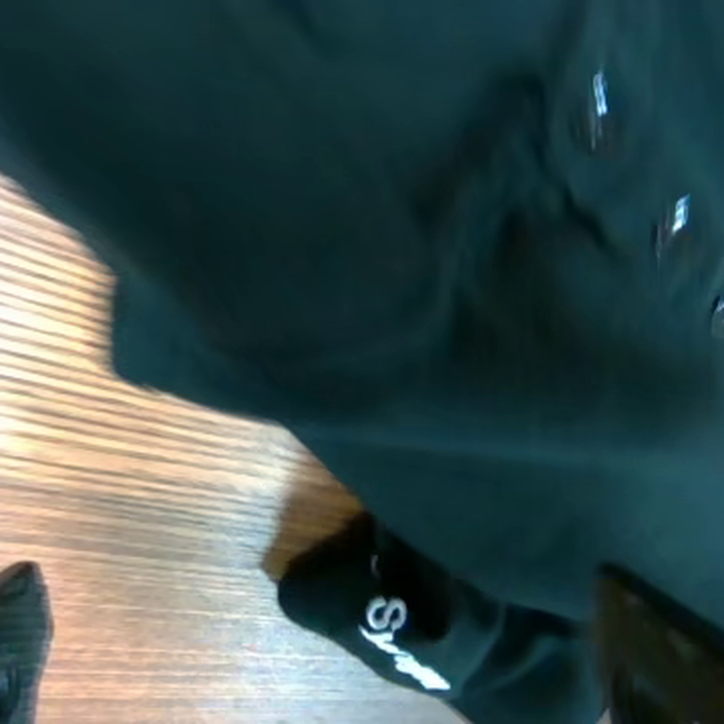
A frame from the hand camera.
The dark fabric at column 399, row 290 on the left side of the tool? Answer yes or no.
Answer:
no
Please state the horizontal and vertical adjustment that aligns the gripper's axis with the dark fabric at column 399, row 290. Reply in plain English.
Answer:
To line the gripper up with the dark fabric at column 399, row 290 in its own frame, it should move 17 millimeters to the right and 25 millimeters up.
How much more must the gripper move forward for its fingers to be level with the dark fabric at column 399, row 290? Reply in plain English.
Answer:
In the pointing direction, the distance still to close between the jaws and the dark fabric at column 399, row 290 is 62 millimeters.
